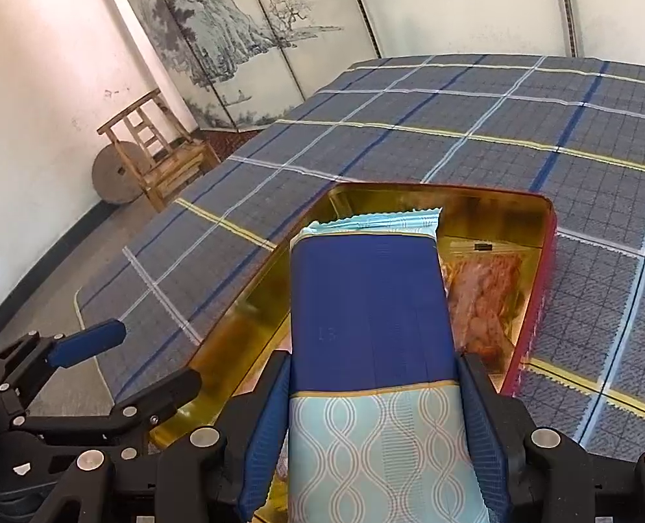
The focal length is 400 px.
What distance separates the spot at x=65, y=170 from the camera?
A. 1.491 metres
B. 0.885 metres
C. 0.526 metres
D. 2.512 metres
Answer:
D. 2.512 metres
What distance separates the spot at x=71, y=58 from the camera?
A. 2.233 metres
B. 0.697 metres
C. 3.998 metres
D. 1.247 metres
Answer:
A. 2.233 metres
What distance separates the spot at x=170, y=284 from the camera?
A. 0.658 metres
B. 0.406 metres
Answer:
B. 0.406 metres
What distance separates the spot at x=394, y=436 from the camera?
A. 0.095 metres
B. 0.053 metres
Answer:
A. 0.095 metres
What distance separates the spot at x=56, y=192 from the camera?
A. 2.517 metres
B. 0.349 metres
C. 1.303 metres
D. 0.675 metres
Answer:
A. 2.517 metres
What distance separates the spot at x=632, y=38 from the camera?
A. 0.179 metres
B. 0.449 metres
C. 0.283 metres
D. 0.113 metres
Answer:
B. 0.449 metres
